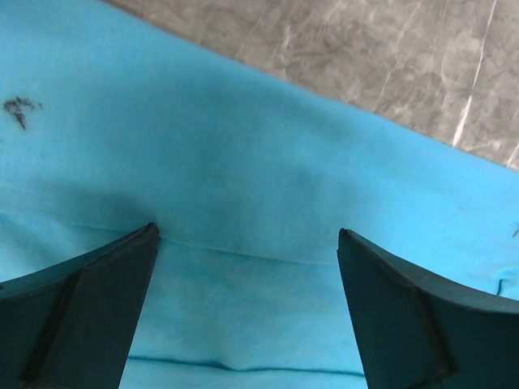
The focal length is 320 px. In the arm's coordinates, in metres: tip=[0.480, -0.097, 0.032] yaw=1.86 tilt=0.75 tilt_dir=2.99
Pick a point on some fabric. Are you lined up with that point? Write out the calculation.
Fabric: pixel (249, 168)
Going straight down, the gripper lands at: (234, 223)
Offset right in the image ≈ 0.006 m
Offset up in the image ≈ 0.028 m
Image right, in the arm's axes = (cos(yaw), sin(yaw)) = (cos(1.86), sin(1.86)) = (-0.285, 0.958)
Image up, in the arm's axes = (-sin(yaw), cos(yaw)) = (-0.958, -0.285)
Move = offset right × image right + offset up × image up = 0.006 × (-0.285, 0.958) + 0.028 × (-0.958, -0.285) = (-0.029, -0.002) m
Target = tip + move = (0.480, -0.097) + (-0.029, -0.002) = (0.451, -0.099) m
Distance to move = √((-0.029)² + (-0.002)²) = 0.029 m
Lined up (within 0.02 m)? 0.029 ≥ 0.02, so no
